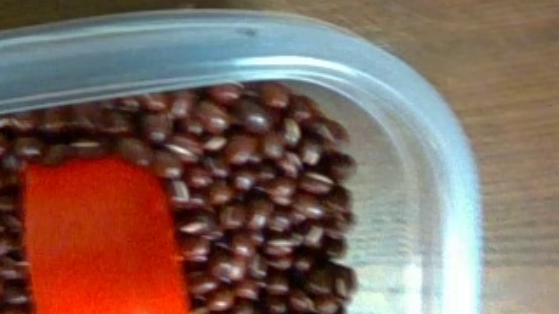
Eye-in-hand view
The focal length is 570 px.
Tell me the distance between the camera and the surface at (89, 293). [centimeters] Reply in plain English.
Seen from the camera, the surface at (89, 293) lies at a depth of 10.5 centimetres.
how far is it the surface at (219, 145) to the surface at (89, 293)
[centimeters] Reply in plain English.
The surface at (219, 145) and the surface at (89, 293) are 4.3 centimetres apart.
is the surface at (213, 206) nearer to camera compared to the surface at (554, 96)
Yes.
How far do you reckon the surface at (554, 96) is from the surface at (210, 297)? [centimeters] Reply in plain English.
Measured point to point, the surface at (554, 96) and the surface at (210, 297) are 13.6 centimetres apart.
How far is the surface at (142, 217) from where the picture was taken? [centimeters] Reply in plain English.
Judging by eye, the surface at (142, 217) is 11.4 centimetres from the camera.
Give me the depth of the surface at (219, 145). [centimeters] Reply in plain English.
Measured from the camera, the surface at (219, 145) is 12.7 centimetres away.
